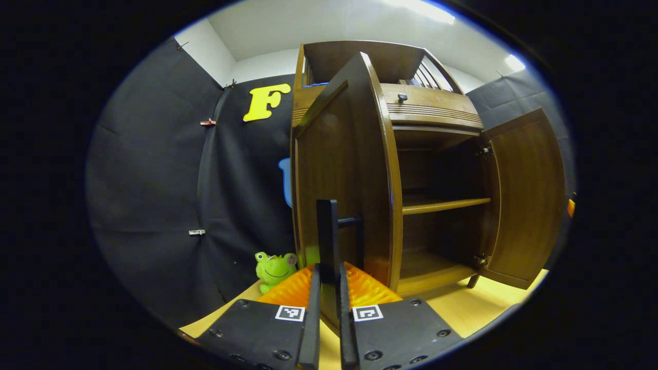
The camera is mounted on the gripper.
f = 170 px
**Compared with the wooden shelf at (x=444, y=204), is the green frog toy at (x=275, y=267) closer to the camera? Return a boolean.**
False

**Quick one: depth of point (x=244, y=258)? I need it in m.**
0.80 meters

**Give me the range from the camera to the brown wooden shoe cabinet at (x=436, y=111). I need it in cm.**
33 centimeters

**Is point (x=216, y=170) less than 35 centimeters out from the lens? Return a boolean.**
False

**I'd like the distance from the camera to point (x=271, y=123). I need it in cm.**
85 centimeters

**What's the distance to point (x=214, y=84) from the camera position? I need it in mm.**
694 millimeters

